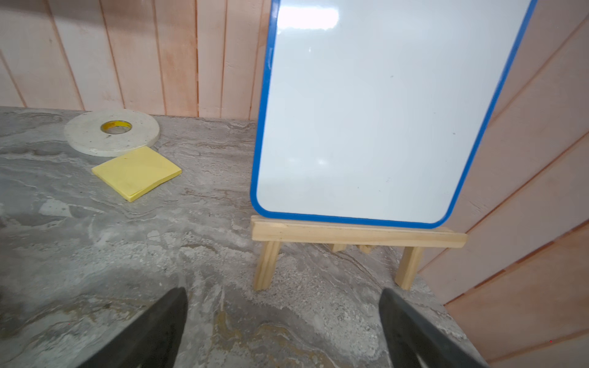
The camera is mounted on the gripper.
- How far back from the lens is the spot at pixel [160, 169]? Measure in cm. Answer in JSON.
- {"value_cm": 30.4}
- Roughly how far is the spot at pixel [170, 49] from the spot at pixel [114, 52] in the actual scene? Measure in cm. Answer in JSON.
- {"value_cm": 9.1}
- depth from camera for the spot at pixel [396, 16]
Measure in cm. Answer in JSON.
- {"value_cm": 15.4}
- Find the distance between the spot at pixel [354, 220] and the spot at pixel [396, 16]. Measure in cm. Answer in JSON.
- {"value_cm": 15.7}
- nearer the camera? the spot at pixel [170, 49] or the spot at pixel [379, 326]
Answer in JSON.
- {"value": "spot at pixel [379, 326]"}
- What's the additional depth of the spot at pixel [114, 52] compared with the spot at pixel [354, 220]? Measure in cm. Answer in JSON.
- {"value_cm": 16.2}
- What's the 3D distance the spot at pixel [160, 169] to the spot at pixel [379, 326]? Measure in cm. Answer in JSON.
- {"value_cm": 33.8}
